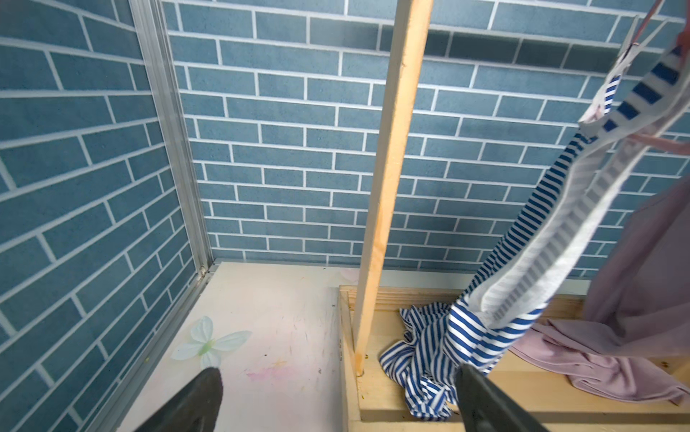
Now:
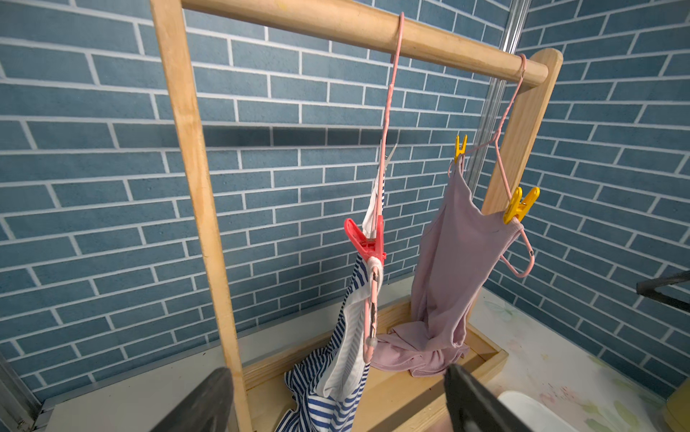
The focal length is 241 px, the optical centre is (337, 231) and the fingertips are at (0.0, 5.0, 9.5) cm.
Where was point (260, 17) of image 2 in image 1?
out of view
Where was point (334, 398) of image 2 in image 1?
[484, 324]
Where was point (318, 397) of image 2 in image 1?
[465, 316]
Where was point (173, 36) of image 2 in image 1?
out of view
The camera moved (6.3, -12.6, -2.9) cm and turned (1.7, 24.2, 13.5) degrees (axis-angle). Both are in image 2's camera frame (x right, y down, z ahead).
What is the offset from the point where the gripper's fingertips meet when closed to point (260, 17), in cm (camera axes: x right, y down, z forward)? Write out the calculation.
Match in image 1: out of view, so can't triangulate
Depth by eye ≈ 17.2 cm
Right of the camera ≈ -5.5 cm
Down from the camera ≈ -14.2 cm
From the fingertips = (right, down, depth) - fingertips = (-5.5, -14.2, 17.2) - (0.0, 5.0, 9.5) = (-5.5, -19.2, 7.7) cm
Between the fingers? no
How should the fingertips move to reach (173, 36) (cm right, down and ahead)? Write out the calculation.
Match in image 1: out of view, so can't triangulate
Depth by eye ≈ 14.3 cm
Right of the camera ≈ -9.7 cm
Down from the camera ≈ -10.8 cm
From the fingertips = (right, down, depth) - fingertips = (-9.7, -10.8, 14.3) - (0.0, 5.0, 9.5) = (-9.7, -15.8, 4.8) cm
Between the fingers? no
